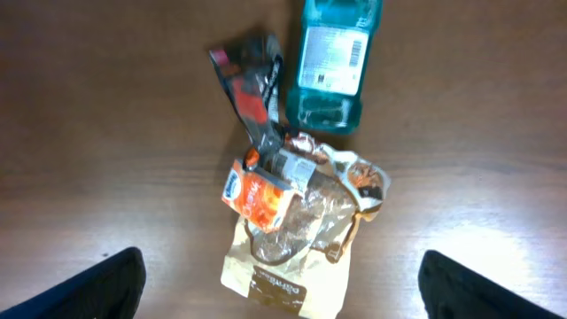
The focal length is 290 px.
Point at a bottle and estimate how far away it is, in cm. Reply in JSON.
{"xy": [339, 21], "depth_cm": 26.3}
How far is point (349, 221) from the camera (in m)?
0.302
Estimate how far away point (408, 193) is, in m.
0.321
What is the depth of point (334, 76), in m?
0.273
